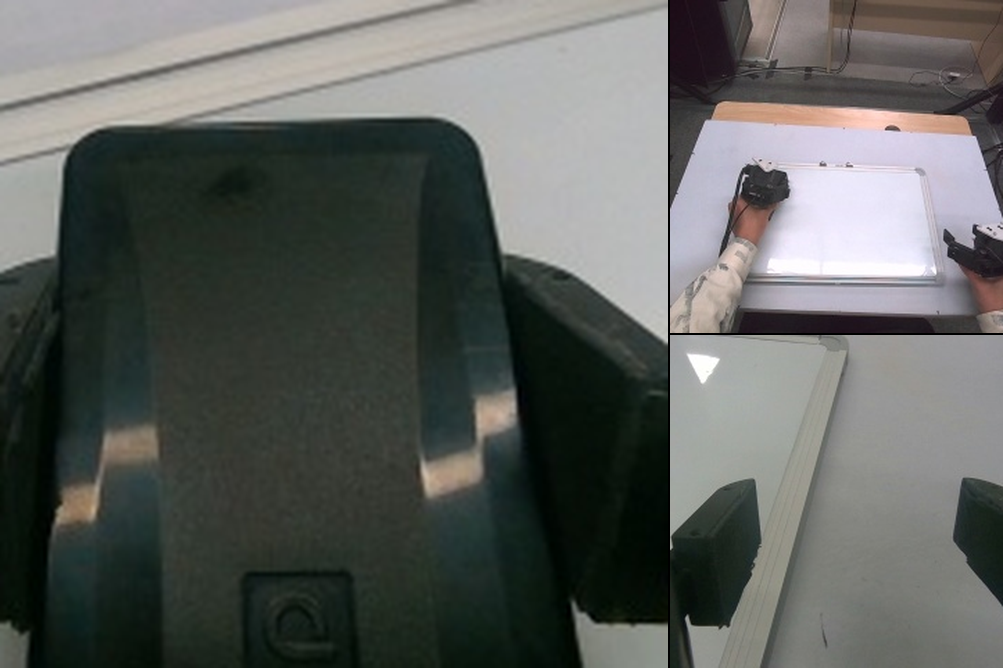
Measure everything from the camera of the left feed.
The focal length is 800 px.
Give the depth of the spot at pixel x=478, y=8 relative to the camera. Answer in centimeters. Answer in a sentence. From the viewpoint of this photo, the spot at pixel x=478, y=8 is 14 cm away.
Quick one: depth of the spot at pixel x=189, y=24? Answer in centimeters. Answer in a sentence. The z-distance from the camera to the spot at pixel x=189, y=24 is 15 cm.
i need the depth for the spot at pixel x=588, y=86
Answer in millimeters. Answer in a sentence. The z-distance from the camera to the spot at pixel x=588, y=86 is 142 mm.
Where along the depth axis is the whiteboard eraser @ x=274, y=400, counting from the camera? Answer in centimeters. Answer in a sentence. From where the picture was taken, the whiteboard eraser @ x=274, y=400 is about 8 cm away.
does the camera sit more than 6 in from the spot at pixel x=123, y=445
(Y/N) N
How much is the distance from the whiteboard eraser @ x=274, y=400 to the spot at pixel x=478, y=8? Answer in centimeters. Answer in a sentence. The 3D distance between the whiteboard eraser @ x=274, y=400 and the spot at pixel x=478, y=8 comes to 10 cm.
